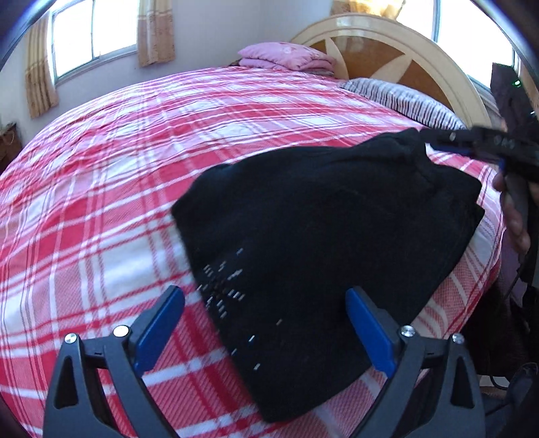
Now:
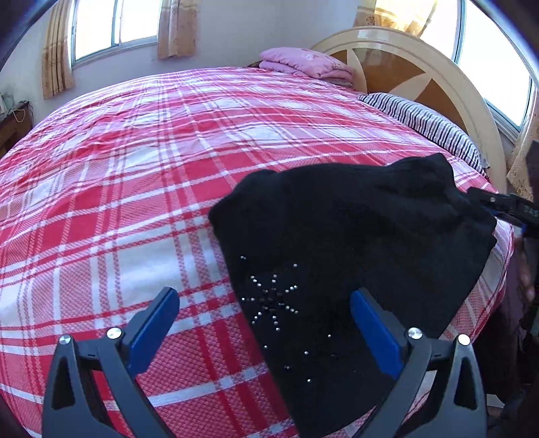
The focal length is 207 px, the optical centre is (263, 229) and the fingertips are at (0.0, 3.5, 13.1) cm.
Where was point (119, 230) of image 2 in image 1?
[103, 234]
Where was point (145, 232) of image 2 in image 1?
[124, 233]
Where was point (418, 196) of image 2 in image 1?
[387, 170]
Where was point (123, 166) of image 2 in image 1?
[106, 177]
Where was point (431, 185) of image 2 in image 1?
[401, 158]
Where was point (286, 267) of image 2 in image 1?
[234, 254]
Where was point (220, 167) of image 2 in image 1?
[190, 167]
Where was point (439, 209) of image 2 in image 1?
[408, 182]
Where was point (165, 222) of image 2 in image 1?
[140, 223]
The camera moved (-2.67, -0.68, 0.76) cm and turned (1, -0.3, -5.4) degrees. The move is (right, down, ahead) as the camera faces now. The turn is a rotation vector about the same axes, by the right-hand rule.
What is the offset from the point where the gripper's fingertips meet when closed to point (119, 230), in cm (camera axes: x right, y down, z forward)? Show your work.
Same point in image 1: (103, 234)
Lens distortion: too large to triangulate
Estimated depth ≈ 13.6 cm
Right of the camera ≈ -11.4 cm
Down from the camera ≈ 0.0 cm
Offset = (right, down, depth) - fingertips = (-11.4, 0.0, 13.6) - (0.0, 3.5, 13.1) = (-11.4, -3.5, 0.5) cm
Between the fingers? no
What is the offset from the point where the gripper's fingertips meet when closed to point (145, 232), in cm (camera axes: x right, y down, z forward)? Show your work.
Same point in image 1: (124, 233)
Lens distortion: too large to triangulate
Estimated depth ≈ 13.9 cm
Right of the camera ≈ -8.9 cm
Down from the camera ≈ 0.2 cm
Offset = (right, down, depth) - fingertips = (-8.9, 0.2, 13.9) - (0.0, 3.5, 13.1) = (-8.9, -3.3, 0.8) cm
Between the fingers? no
